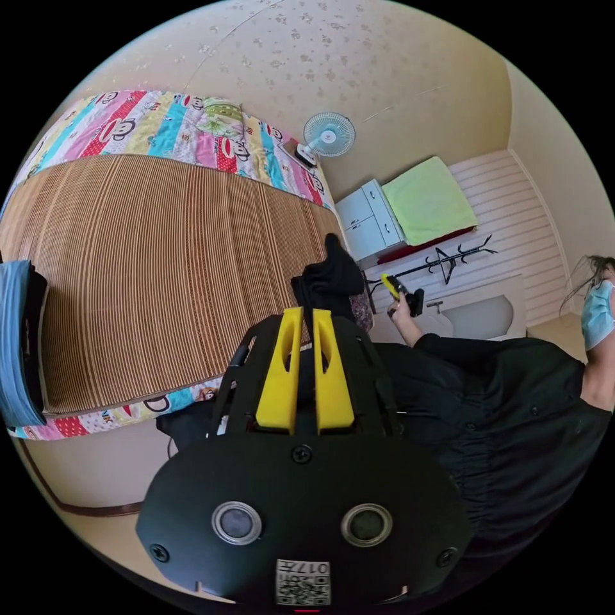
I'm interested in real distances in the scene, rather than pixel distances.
How far is the spot at pixel (x=296, y=196) from the spot at pixel (x=237, y=213)? -> 0.52 m
Tell me how far into the scene the spot at pixel (x=380, y=252) sits, measured from the camera. -> 2.29 m
Between the spot at pixel (x=321, y=178) and the spot at pixel (x=386, y=186), what's the distance? -> 1.39 m
Camera distance of the spot at pixel (x=321, y=178)? -> 1.42 m
How much distance separates the camera from the spot at pixel (x=216, y=299)? -> 0.58 m
